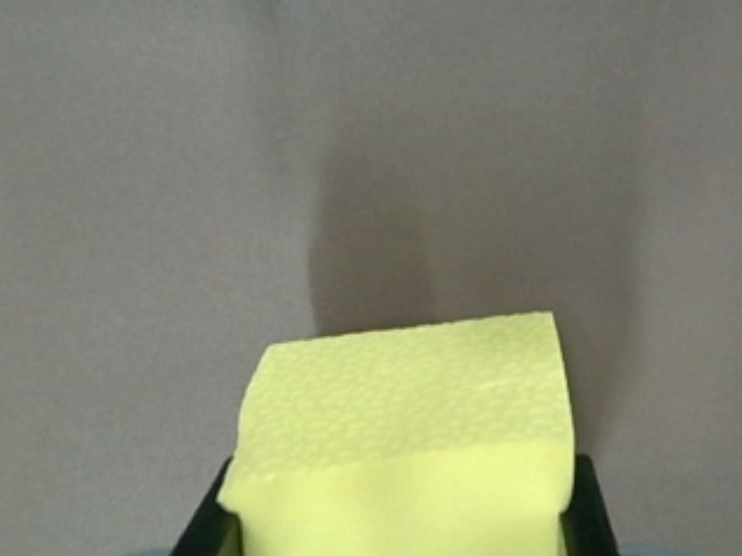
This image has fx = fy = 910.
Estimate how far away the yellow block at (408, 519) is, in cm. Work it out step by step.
True size ≈ 4.7 cm
Edge pixels: (241, 519), (556, 519)
Size in the image = 556 − 241 = 315 px
Depth = focal length × true size ÷ size in the image = 910 × 4.7 ÷ 315 = 13.6 cm
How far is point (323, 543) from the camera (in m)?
0.134
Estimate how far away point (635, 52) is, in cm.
20.5
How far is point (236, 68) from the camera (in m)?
0.203
